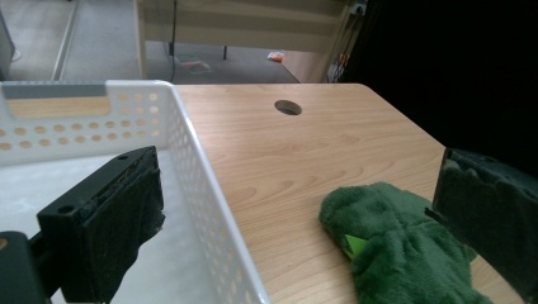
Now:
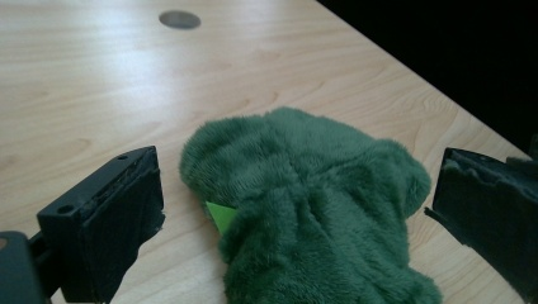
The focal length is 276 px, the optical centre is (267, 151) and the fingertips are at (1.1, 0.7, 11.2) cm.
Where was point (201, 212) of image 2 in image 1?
[331, 241]
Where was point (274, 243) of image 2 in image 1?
[393, 260]
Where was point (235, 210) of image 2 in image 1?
[367, 240]
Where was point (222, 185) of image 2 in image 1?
[357, 225]
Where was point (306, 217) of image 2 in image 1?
[410, 248]
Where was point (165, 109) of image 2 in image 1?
[294, 173]
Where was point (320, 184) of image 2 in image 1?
[415, 231]
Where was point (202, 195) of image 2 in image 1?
[342, 231]
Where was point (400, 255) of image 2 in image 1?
[466, 280]
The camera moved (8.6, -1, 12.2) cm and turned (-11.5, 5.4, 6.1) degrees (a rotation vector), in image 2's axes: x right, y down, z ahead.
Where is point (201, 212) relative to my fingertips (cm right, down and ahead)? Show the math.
Match in image 1: (331, 241)
Lens distortion: small
With the camera's turn undone = (331, 241) rotated by (11.5, -5.4, -6.1) degrees = (308, 176)
Disparity in x = 308 - 201 = 107 px
Pixels from centre = 308 - 267 = 41 px
Depth = (focal length * move right - pixels from centre * move ahead) / disparity = (276 * 8.6 - 41 * 12.2) / 107 = (2373.6 - 500.2) / 107 = 1873.4 / 107 = 17.5 cm
Right of the camera = (x - centre x) * depth / focal length = (201 - 267) * 17.5 / 276 = -4.2 cm
Down from the camera = (y - centre y) * depth / focal length = (212 - 151) * 17.5 / 276 = 3.9 cm
From the fingertips = (right, down, depth) - fingertips = (-4.2, 3.9, 17.5) - (1.1, 0.7, 11.2) = (-5.3, 3.2, 6.3) cm
Between the fingers? no
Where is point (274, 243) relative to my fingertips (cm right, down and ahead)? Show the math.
Match in image 1: (393, 260)
Lens distortion: small
With the camera's turn undone = (393, 260) rotated by (11.5, -5.4, -6.1) degrees = (364, 186)
Disparity in x = 364 - 274 = 90 px
Pixels from centre = 364 - 267 = 97 px
Depth = (focal length * move right - pixels from centre * move ahead) / disparity = (276 * 8.6 - 97 * 12.2) / 90 = (2373.6 - 1183.4) / 90 = 1190.2 / 90 = 13.2 cm
Right of the camera = (x - centre x) * depth / focal length = (274 - 267) * 13.2 / 276 = 0.3 cm
Down from the camera = (y - centre y) * depth / focal length = (243 - 151) * 13.2 / 276 = 4.4 cm
From the fingertips = (right, down, depth) - fingertips = (0.3, 4.4, 13.2) - (1.1, 0.7, 11.2) = (-0.8, 3.7, 2.0) cm
Between the fingers? no
